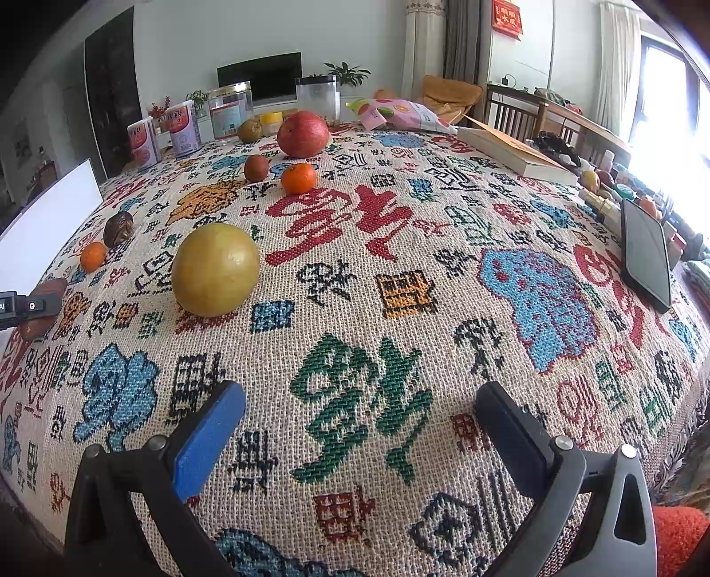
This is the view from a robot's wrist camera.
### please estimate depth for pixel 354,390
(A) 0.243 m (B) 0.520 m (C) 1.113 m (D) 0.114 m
(D)

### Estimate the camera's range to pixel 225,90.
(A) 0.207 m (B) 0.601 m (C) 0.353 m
(C)

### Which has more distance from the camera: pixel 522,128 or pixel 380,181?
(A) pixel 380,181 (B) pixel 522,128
(B)

